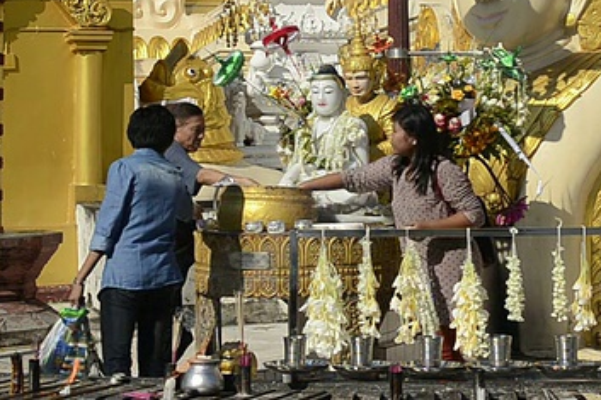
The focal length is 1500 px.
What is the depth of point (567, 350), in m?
5.469
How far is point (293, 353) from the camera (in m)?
5.441
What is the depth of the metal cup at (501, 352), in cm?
535.2
